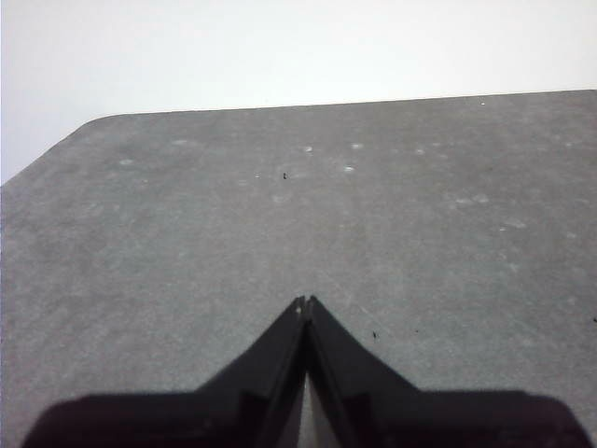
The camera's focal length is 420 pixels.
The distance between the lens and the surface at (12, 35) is 65.2 cm.
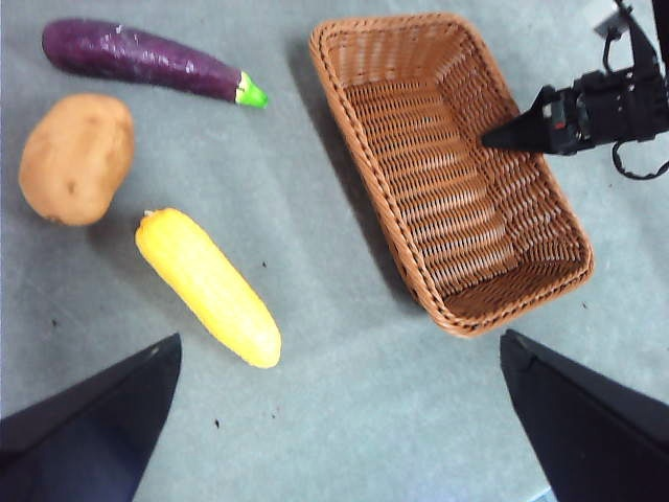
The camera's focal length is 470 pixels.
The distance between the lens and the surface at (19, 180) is 29.8 cm.
